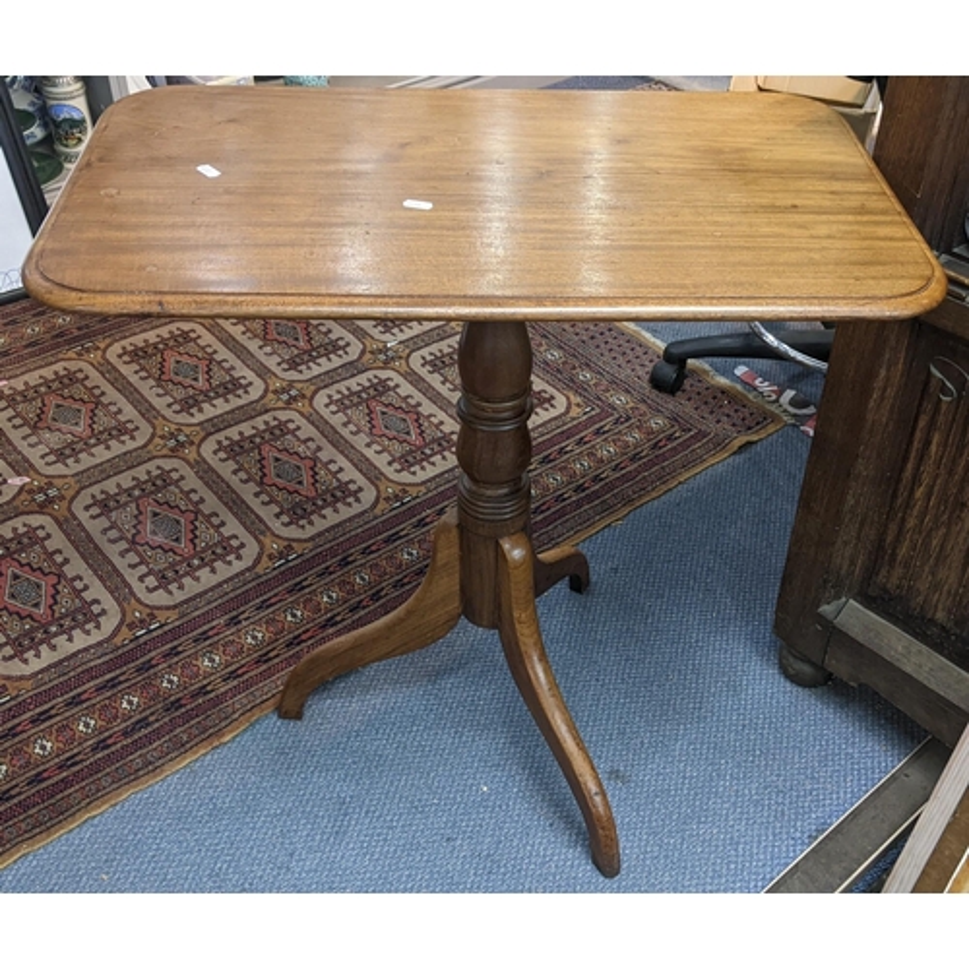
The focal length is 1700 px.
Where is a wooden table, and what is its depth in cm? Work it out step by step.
Pixel: (481, 266)
Edges: (31, 250), (938, 297)
Span in pixels = √((938 - 31)² + (297 - 250)²) = 908 px
True span ≈ 78.6 cm
Depth = focal length · true span / span in pixels = 1700 · 78.6 / 908 = 147.2 cm
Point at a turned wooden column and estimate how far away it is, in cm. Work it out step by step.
Pixel: (493, 458)
Edges: (481, 625), (497, 326)
Span in pixels = √((497 - 481)² + (625 - 326)²) = 299 px
True span ≈ 29.2 cm
Depth = focal length · true span / span in pixels = 1700 · 29.2 / 299 = 166.0 cm
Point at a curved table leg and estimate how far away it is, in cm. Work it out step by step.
Pixel: (549, 696)
Edges: (502, 541), (611, 875)
Span in pixels = √((611 - 502)² + (875 - 541)²) = 351 px
True span ≈ 35.8 cm
Depth = focal length · true span / span in pixels = 1700 · 35.8 / 351 = 173.4 cm
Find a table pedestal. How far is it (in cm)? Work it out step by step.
Pixel: (485, 570)
Edges: (469, 326), (609, 876)
Span in pixels = √((609 - 469)² + (876 - 326)²) = 568 px
True span ≈ 57.7 cm
Depth = focal length · true span / span in pixels = 1700 · 57.7 / 568 = 172.7 cm
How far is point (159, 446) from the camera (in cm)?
226.7
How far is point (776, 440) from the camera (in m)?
2.313
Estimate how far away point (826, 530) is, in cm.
180.1
